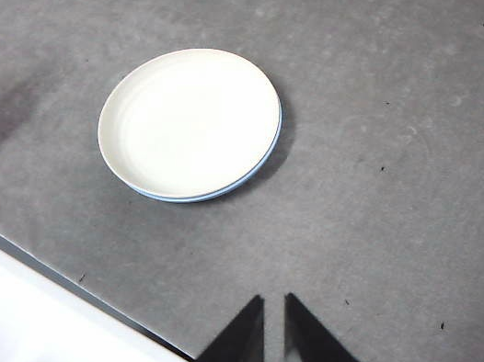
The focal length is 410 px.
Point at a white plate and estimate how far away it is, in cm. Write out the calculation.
Position in the image: (190, 123)
Edge pixels: (129, 185), (251, 63)
Apparent size = √((251 − 129)² + (185 − 63)²) = 173 px
Real size ≈ 19.7 cm
Distance from the camera = focal length × real size ÷ apparent size = 410 × 19.7 ÷ 173 = 46.7 cm
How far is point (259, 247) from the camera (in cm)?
41.5
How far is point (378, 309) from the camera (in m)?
0.372
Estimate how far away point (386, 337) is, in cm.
36.0
